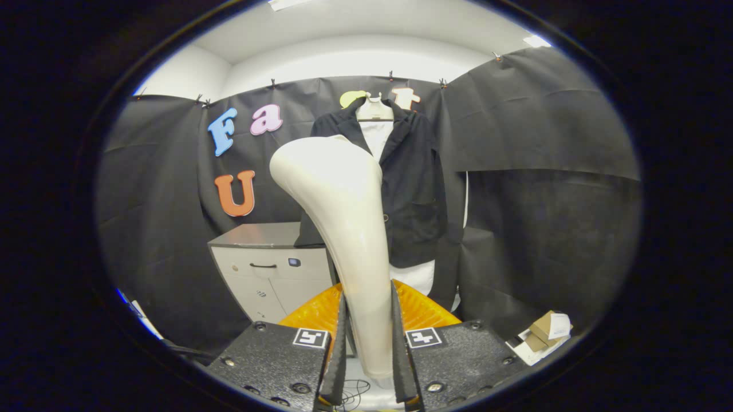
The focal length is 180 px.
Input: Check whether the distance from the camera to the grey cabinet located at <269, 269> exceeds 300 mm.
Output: Yes
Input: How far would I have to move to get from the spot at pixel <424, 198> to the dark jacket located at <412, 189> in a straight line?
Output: 54 mm
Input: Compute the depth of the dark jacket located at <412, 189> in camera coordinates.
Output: 591 mm
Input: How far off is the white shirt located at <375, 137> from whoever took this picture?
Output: 571 mm
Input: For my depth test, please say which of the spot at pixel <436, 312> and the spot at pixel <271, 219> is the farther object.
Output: The spot at pixel <271, 219>
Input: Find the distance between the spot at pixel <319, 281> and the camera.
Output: 599 mm
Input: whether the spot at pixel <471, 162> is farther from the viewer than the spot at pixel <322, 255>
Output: Yes
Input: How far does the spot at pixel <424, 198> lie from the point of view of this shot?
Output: 597 mm
